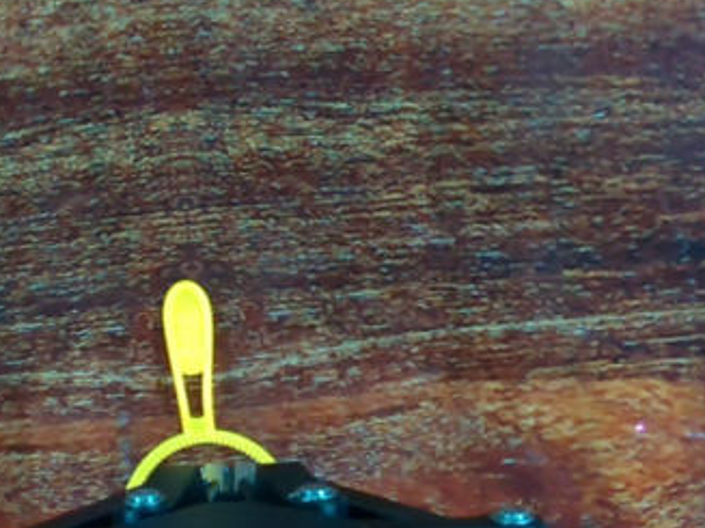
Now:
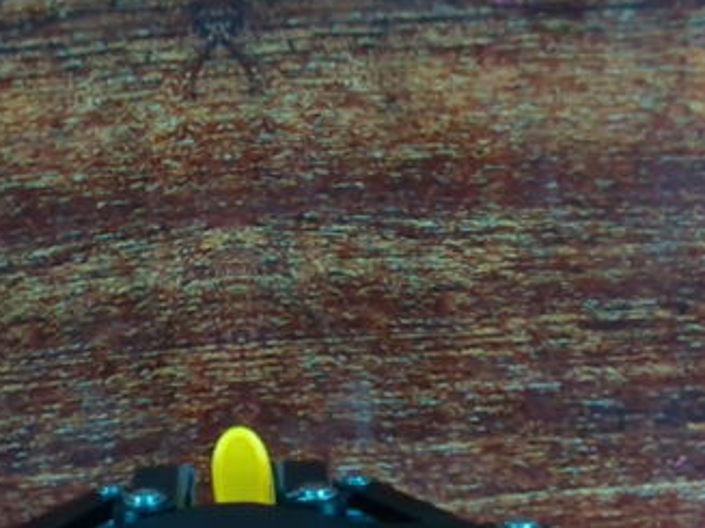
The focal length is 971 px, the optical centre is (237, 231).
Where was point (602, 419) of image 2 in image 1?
[491, 268]
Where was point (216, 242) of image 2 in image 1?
[163, 124]
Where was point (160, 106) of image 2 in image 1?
[112, 8]
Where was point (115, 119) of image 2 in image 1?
[73, 19]
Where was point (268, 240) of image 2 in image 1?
[207, 122]
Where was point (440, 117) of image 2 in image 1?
[352, 15]
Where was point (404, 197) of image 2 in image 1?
[322, 83]
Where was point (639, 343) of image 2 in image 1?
[521, 204]
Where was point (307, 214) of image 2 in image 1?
[240, 99]
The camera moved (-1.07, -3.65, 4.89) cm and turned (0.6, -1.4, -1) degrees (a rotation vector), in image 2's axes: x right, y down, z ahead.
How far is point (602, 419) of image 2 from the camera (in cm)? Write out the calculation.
Match in image 1: (491, 268)
Lens distortion: small
Corrected for the turn = (491, 268) rotated by (-0.6, 1.4, 1) degrees = (516, 283)
Parallax in y = 283 - 419 = -136 px
Pixels from centre = 283 - 231 = 52 px
Depth = (focal length · move down - pixels from centre · move ahead) / parallax = (971 · (-3.65) - 52 · 4.89) / (-136) = (-3544.15 - 254.28) / (-136) = -3798.43 / (-136) = 27.9 cm
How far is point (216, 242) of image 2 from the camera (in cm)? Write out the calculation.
Match in image 1: (163, 124)
Lens distortion: small
Corrected for the turn = (163, 124) rotated by (-0.6, 1.4, 1) degrees = (189, 133)
Parallax in y = 133 - 242 = -109 px
Pixels from centre = 133 - 231 = -98 px
Depth = (focal length · move down - pixels from centre · move ahead) / parallax = (971 · (-3.65) - (-98) · 4.89) / (-109) = (-3544.15 - (-479.22)) / (-109) = -3064.93 / (-109) = 28.1 cm
